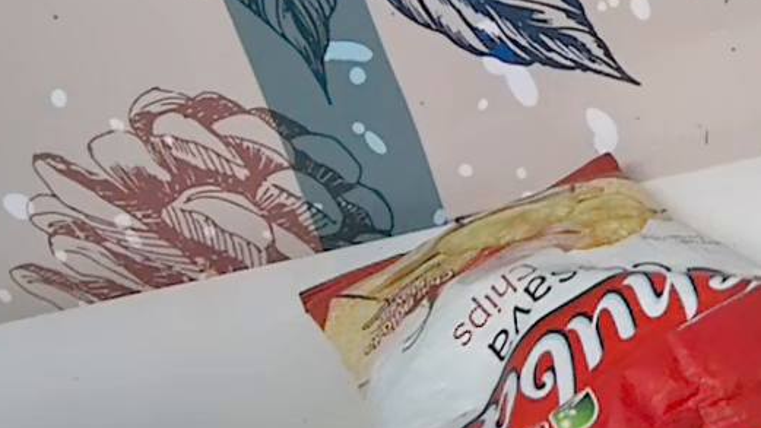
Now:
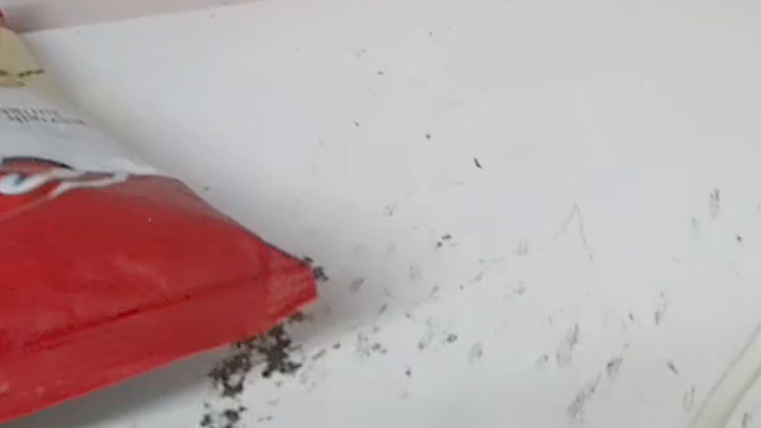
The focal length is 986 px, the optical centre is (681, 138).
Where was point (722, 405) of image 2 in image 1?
out of view
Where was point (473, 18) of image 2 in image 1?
out of view
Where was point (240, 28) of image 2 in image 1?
out of view
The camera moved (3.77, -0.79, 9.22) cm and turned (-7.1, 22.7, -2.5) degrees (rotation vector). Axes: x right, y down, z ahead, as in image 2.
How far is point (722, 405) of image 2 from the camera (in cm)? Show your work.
Same point in image 1: out of view, so can't triangulate
Estimated depth ~ 25.6 cm
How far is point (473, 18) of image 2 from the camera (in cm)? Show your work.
Same point in image 1: out of view, so can't triangulate
Estimated depth ~ 42.7 cm
